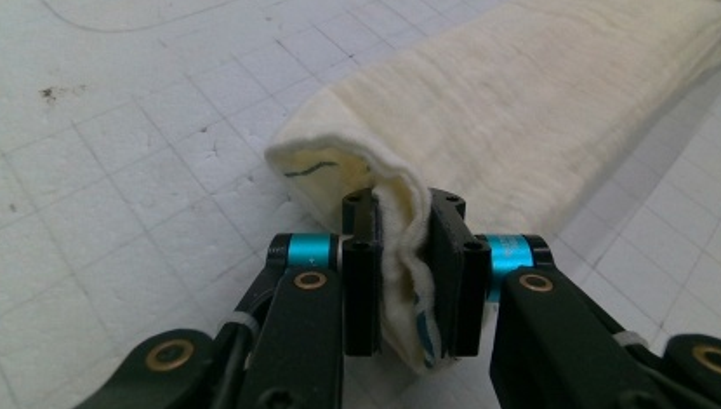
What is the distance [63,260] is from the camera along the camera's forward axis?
10.0cm

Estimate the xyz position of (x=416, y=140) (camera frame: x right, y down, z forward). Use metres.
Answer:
(0.018, -0.021, 0.124)

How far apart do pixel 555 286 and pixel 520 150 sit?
0.245ft

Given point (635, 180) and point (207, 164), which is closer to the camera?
point (207, 164)

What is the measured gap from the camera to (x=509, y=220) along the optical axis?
109mm

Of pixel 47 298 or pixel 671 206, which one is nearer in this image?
pixel 47 298

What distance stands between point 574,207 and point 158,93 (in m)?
0.15

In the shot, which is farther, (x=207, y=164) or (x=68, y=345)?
(x=207, y=164)

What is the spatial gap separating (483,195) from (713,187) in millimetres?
108

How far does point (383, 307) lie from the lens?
0.09 metres

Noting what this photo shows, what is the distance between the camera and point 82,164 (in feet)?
0.38

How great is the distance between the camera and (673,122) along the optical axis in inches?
6.50

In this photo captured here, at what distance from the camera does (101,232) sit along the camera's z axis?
10.5 cm

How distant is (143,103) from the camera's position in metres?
0.13

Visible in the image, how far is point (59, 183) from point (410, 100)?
0.11 metres

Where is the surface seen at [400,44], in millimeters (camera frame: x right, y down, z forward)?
(18, -71, 166)

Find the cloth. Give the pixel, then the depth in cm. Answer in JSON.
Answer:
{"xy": [516, 108], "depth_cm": 14.7}

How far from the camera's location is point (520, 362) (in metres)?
0.06
